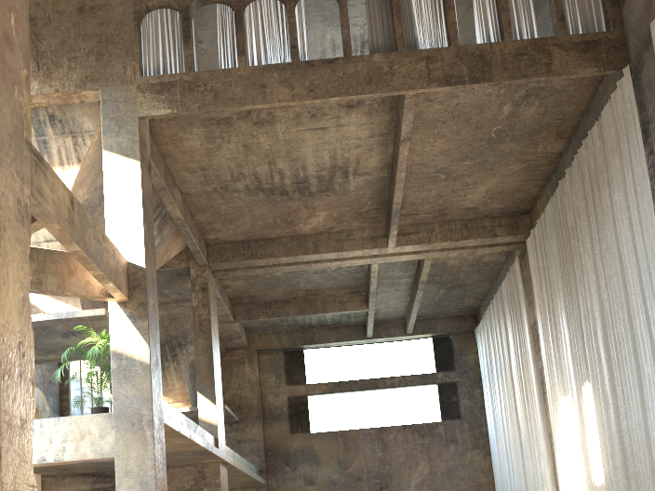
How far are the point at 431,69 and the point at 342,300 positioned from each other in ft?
42.0

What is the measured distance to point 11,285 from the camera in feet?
19.3

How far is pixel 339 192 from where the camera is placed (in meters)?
18.7

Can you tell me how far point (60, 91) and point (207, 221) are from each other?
6.07 meters

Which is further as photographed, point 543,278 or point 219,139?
point 543,278

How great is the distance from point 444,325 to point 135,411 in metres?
18.6

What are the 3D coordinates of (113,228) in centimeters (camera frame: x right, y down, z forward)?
(-340, -26, 1322)

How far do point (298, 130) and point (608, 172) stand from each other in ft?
18.5

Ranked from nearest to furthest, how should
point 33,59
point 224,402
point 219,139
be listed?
point 33,59
point 219,139
point 224,402

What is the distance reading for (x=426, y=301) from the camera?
27.5 m

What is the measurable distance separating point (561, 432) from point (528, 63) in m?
8.52

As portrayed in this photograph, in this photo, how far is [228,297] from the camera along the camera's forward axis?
25.1 metres

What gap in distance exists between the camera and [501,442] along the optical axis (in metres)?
25.4

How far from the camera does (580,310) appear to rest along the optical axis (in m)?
16.5

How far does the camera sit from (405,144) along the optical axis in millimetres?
15666

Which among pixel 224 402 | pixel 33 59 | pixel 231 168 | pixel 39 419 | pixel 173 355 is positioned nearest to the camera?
pixel 39 419

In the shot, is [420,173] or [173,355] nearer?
[420,173]

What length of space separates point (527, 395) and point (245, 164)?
9.95 meters

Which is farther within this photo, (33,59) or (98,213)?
(98,213)

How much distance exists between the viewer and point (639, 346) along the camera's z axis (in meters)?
13.4

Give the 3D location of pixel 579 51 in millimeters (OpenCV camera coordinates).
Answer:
(4064, -3069, 14009)

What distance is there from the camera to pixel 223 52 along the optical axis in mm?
14577

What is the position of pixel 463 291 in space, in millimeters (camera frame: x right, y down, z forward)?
(4429, 1494, 26751)
